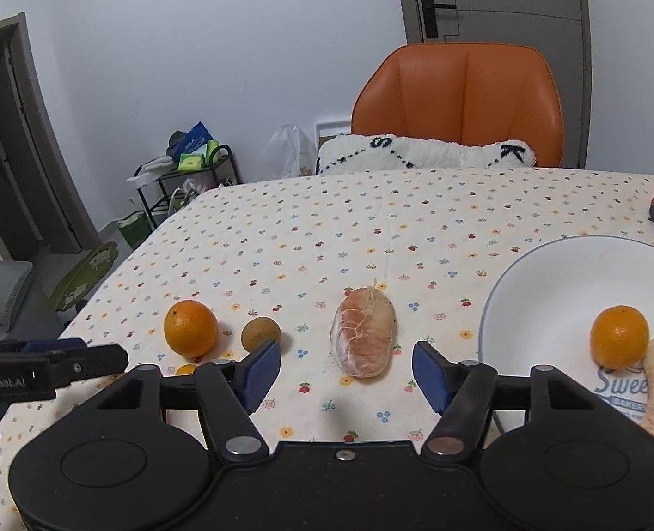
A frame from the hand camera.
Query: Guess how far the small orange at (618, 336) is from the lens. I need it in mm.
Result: 135mm from the camera.
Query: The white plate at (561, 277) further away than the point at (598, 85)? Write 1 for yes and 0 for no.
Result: 0
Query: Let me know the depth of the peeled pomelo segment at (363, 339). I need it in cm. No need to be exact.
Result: Looks like 20cm.
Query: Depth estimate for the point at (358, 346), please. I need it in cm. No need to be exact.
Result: I'd estimate 20cm.
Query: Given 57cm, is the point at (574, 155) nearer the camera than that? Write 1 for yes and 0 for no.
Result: 0
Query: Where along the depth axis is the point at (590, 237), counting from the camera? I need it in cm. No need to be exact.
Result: Roughly 19cm from the viewpoint.
